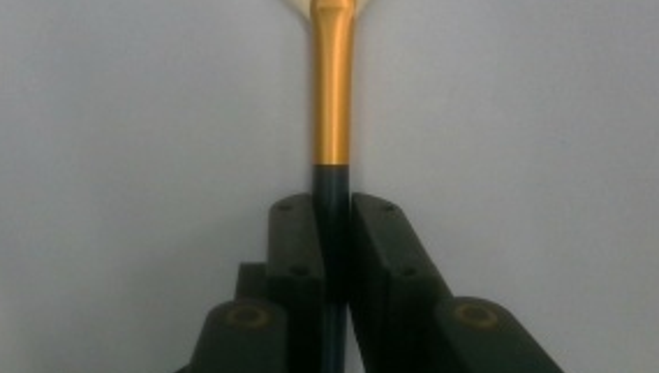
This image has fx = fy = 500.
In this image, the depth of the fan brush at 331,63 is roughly 95 mm.
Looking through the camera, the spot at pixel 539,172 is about 112 mm away.
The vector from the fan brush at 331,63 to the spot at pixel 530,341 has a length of 58 mm.
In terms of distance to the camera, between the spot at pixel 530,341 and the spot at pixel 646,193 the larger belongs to the spot at pixel 646,193.
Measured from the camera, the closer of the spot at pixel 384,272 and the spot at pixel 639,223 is the spot at pixel 384,272.
